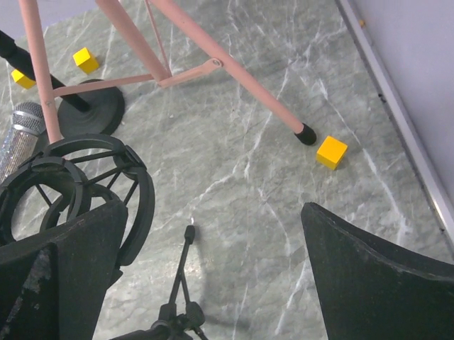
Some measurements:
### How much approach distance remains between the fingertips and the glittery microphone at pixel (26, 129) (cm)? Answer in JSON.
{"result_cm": 25.2}

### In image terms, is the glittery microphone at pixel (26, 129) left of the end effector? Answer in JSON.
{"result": true}

